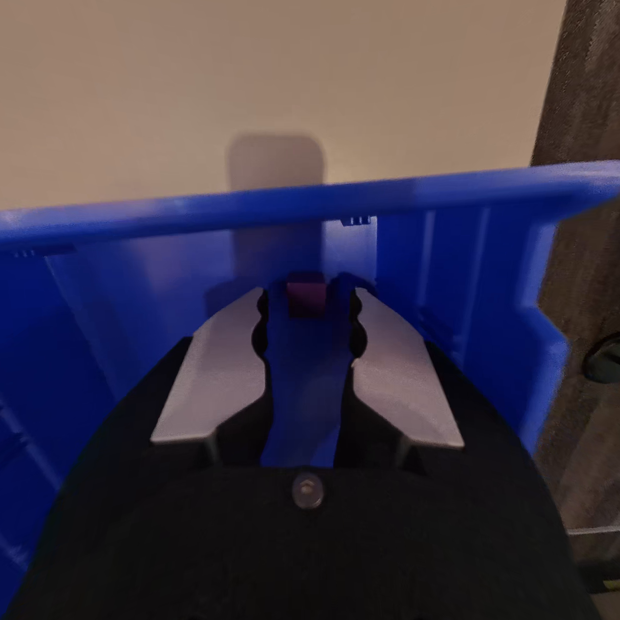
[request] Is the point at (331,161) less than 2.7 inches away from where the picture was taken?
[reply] Nope.
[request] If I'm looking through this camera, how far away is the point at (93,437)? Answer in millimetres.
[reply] ~61 millimetres.
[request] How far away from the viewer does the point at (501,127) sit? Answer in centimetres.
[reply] ~12.7 centimetres.
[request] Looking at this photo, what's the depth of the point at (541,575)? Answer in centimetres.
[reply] ~4.3 centimetres.
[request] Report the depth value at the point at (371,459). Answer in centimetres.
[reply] ~5.7 centimetres.
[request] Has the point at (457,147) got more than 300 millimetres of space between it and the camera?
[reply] Nope.
